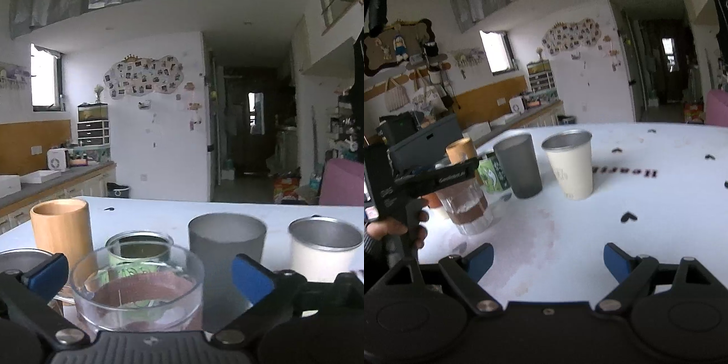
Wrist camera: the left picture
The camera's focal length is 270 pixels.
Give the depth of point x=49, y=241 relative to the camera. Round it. Roughly 10 inches.
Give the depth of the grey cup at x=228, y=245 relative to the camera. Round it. Roughly 8 inches.
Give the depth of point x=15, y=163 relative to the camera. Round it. Roughly 84 inches.
